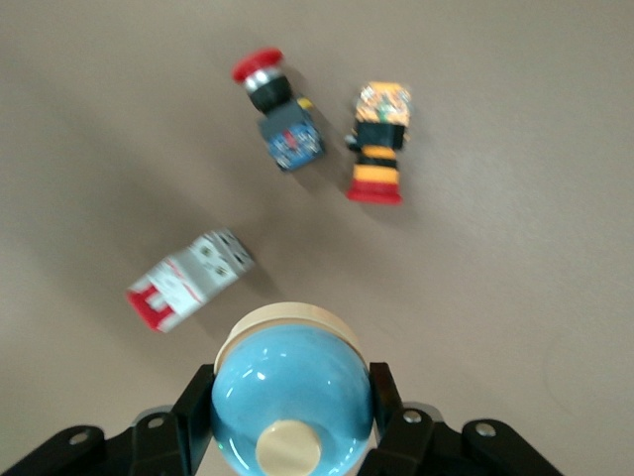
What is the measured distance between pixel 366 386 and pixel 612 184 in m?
0.23

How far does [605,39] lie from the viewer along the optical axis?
0.24 meters

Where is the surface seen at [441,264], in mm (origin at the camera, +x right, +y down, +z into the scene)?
(90, 18, 283)

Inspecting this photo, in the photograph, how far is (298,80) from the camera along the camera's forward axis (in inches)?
10.81

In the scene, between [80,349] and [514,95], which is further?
[80,349]

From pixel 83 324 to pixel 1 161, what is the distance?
0.16 m

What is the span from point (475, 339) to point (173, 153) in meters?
0.27

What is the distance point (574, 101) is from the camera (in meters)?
0.25

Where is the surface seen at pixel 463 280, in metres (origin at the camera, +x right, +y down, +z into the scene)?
(0.106, 0.030, 0.282)

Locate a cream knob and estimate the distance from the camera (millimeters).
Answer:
(288, 449), 113 millimeters

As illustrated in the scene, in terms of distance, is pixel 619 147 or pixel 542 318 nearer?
pixel 619 147

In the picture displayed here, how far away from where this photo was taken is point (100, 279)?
33.7cm

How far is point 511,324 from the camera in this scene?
283 mm

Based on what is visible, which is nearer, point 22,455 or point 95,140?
point 95,140

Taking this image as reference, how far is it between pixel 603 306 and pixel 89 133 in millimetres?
413

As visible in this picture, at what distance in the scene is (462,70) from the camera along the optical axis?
10.04 inches

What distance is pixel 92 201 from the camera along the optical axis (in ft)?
1.06

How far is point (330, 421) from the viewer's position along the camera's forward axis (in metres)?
0.12
